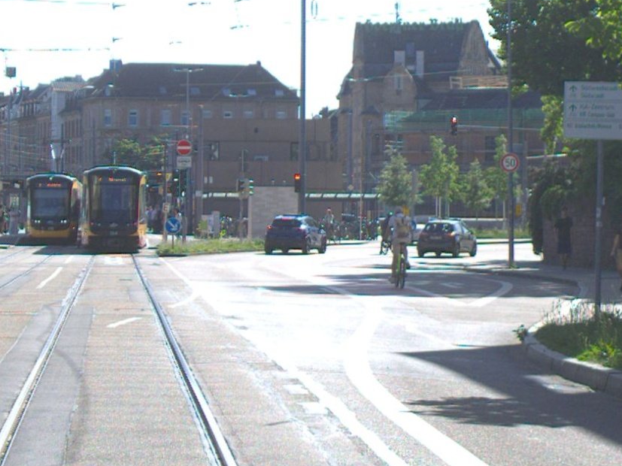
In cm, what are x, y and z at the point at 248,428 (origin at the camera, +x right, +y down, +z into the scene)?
(-46, 143, 1899)

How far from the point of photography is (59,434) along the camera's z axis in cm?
1827

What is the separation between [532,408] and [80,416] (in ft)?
14.6

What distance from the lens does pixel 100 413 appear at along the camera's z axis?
65.8 feet

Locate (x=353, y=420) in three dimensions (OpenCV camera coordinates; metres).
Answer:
(0.32, 1.43, 19.75)

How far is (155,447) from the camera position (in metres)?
17.4

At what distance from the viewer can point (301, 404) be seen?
2107 centimetres

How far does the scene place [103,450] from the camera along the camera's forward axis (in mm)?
17096

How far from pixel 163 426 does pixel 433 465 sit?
3.08 meters

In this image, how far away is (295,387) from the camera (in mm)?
23375

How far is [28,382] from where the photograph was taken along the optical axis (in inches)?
940

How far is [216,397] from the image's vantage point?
2242 centimetres

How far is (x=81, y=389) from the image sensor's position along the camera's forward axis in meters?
22.8

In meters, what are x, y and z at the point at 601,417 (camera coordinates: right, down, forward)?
(2.41, 1.52, 21.49)
